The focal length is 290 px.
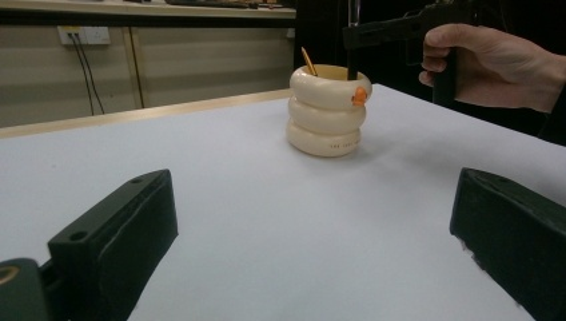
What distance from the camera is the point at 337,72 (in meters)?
0.389

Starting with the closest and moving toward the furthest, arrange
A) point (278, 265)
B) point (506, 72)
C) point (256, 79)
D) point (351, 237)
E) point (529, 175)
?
point (278, 265)
point (351, 237)
point (506, 72)
point (529, 175)
point (256, 79)

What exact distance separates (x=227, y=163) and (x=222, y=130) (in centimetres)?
9.2

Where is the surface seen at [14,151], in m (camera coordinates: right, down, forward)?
(-0.299, -0.009, 0.320)

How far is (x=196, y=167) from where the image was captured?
325mm

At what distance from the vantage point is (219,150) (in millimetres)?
364

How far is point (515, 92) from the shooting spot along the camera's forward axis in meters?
0.302

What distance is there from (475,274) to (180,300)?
22.5 cm

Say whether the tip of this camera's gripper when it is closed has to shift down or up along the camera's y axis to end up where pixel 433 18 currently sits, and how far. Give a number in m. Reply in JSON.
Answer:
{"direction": "up", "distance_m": 0.148}

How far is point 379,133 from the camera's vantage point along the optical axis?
17.86 inches

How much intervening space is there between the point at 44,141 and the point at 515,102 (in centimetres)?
53.8

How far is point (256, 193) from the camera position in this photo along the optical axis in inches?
11.61

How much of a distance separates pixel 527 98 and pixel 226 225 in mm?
332

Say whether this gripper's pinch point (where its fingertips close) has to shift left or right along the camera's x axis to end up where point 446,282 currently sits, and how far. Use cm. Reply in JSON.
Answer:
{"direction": "right", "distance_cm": 11.5}

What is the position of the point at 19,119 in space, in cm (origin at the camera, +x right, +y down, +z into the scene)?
(-109.0, -16.7, 119.0)

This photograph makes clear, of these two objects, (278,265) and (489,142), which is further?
(489,142)

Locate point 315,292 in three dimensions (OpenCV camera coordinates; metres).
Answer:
(0.024, 0.093, 0.204)

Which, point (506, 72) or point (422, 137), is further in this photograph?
point (422, 137)

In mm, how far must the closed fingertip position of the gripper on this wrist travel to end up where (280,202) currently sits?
177

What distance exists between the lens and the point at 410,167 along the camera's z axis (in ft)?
1.206

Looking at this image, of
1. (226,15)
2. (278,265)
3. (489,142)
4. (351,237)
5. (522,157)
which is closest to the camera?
(278,265)

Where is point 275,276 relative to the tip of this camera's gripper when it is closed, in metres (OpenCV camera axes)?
(-0.015, 0.079, 0.100)

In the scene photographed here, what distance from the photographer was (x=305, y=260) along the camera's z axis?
227mm

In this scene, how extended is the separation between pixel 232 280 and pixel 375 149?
0.912 ft

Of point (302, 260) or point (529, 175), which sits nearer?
point (302, 260)

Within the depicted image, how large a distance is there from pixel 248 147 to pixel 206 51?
4.458 feet

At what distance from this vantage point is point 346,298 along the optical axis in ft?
0.659
